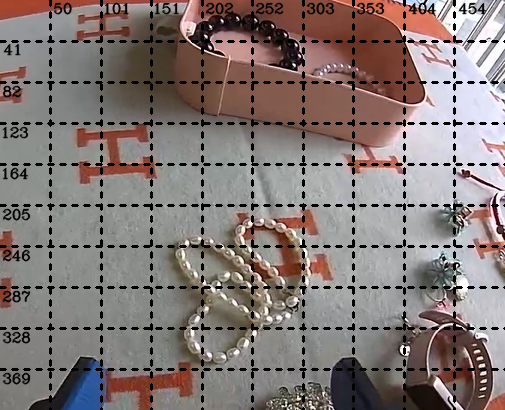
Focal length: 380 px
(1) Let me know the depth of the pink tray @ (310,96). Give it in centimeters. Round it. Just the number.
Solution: 24
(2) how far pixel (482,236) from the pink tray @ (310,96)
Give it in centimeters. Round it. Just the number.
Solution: 17
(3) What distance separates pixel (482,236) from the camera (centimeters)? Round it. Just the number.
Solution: 26
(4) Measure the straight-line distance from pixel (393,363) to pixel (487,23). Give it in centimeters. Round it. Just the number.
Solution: 83
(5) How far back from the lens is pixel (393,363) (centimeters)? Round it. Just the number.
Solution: 19
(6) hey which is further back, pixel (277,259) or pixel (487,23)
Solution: pixel (487,23)
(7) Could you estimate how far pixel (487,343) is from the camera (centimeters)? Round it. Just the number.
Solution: 21
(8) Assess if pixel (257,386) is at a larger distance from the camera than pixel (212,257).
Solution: No.
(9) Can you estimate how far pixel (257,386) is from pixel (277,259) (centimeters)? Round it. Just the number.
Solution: 7
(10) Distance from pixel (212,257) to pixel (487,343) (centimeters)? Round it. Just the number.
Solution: 19
